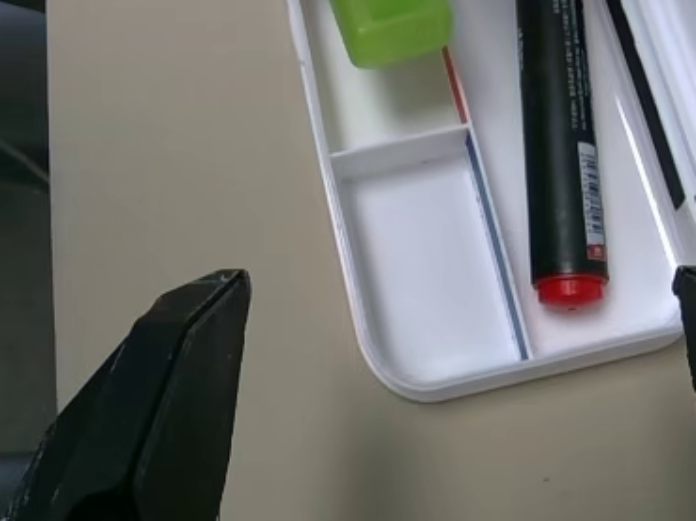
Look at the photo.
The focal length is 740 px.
- Need to know if the spot at x=102, y=375 is further from the camera than the spot at x=134, y=0. Return a boolean.
- false
- How much more distant from the viewpoint is the spot at x=552, y=508 than the spot at x=695, y=352 (m)?
- Around 0.058 m deeper.
- What is the true 3D distance from the spot at x=397, y=217 to the spot at x=102, y=375 (m)?
- Roughly 0.109 m.
- please estimate depth for the spot at x=281, y=294
(Unit: m)
- Around 0.189 m.
- Q: distance between the spot at x=552, y=508 and the spot at x=134, y=0 (m)?
- They're about 0.178 m apart.
